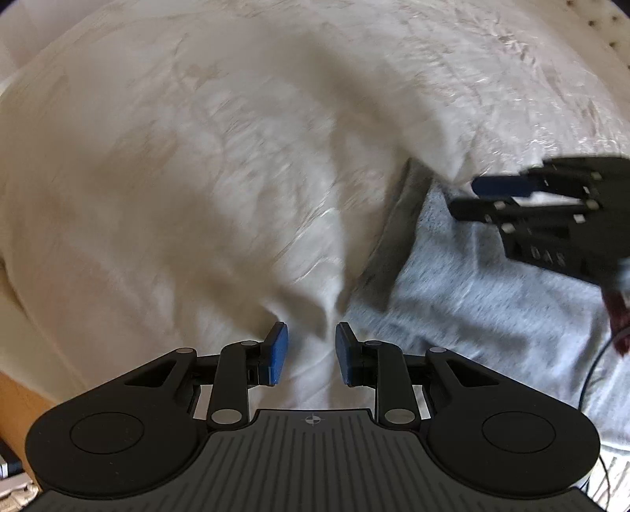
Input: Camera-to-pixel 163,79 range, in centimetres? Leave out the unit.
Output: 19.2
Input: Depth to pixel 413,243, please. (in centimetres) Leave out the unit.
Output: 18.7
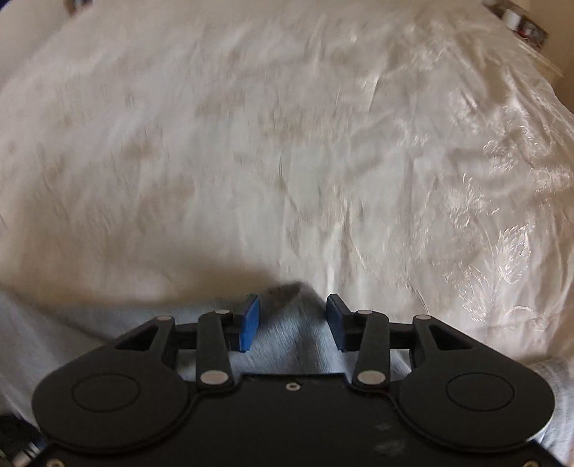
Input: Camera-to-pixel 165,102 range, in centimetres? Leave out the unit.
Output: 21.1
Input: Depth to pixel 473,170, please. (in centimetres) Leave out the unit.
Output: 18.1
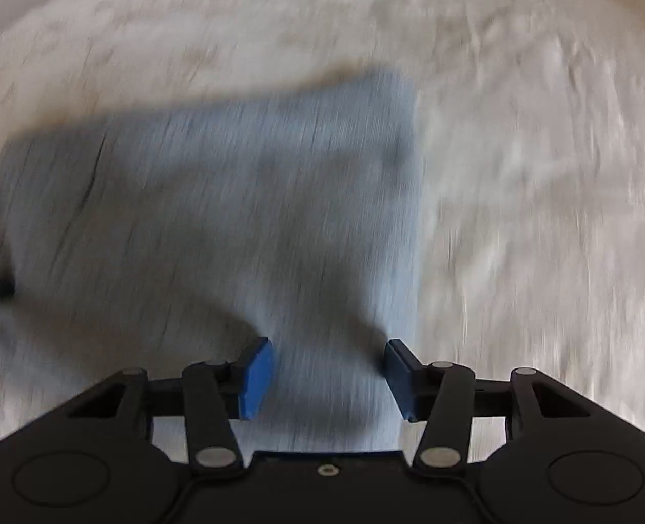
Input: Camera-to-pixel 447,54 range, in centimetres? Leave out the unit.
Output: 26.0
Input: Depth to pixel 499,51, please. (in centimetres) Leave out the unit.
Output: 26.7
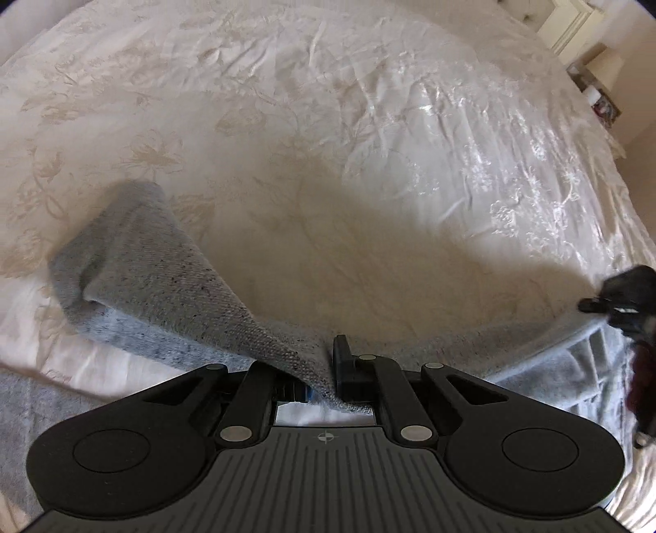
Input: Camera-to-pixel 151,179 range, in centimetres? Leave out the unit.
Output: 22.8
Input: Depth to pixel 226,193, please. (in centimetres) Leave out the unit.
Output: 24.3
